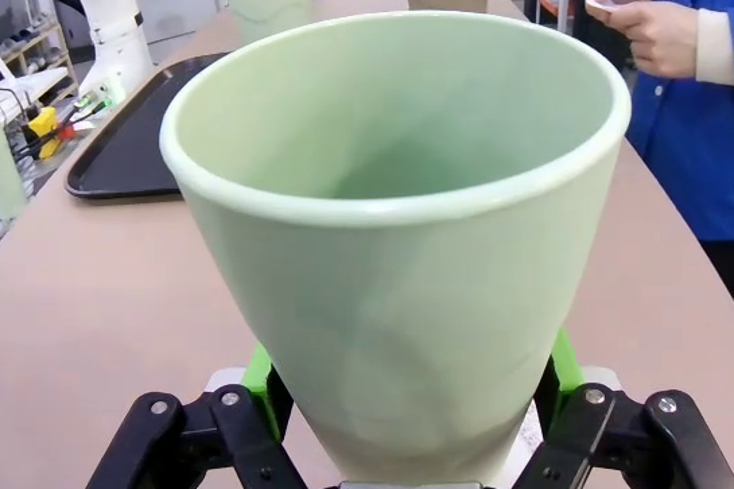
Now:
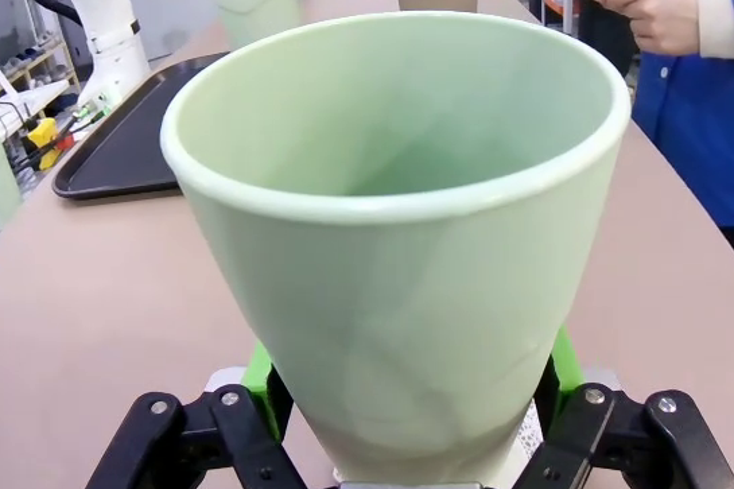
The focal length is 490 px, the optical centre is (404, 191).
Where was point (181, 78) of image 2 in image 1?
[185, 76]
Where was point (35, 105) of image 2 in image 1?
[34, 92]
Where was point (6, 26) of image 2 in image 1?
[0, 6]
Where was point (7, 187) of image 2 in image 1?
[8, 177]
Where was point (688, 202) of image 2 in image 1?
[677, 225]
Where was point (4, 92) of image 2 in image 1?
[2, 77]
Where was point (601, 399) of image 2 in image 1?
on the gripper
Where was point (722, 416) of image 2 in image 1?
hidden
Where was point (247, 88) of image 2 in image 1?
moved
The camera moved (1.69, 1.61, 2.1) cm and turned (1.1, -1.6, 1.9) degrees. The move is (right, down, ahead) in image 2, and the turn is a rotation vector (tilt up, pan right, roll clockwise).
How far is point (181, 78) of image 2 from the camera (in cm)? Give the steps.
Match in image 1: (185, 76)
Lens distortion: too large to triangulate
Estimated depth ≈ 61.0 cm
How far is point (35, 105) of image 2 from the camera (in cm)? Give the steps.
Match in image 1: (34, 92)
Lens distortion: too large to triangulate
Estimated depth ≈ 96.1 cm
